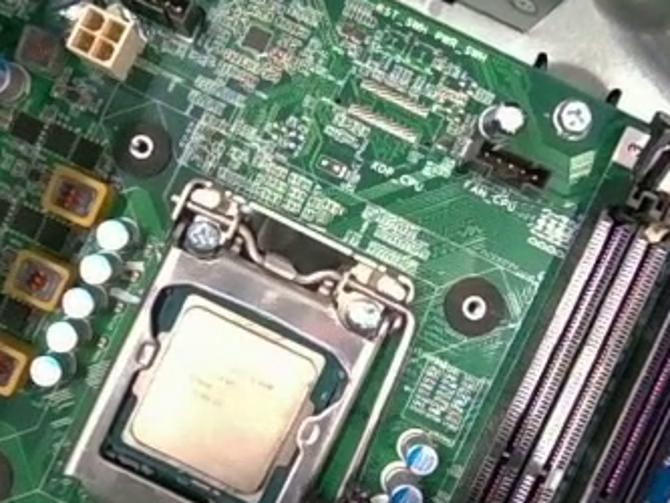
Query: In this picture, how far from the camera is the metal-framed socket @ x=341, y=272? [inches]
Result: 6.2 in
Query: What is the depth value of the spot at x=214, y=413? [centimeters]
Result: 15.6 cm
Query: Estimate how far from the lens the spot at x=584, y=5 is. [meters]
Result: 0.173 m
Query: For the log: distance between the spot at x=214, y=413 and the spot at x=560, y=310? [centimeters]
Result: 7.1 cm
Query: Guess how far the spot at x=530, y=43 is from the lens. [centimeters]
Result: 17.3 cm
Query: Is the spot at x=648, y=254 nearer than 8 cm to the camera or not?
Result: no
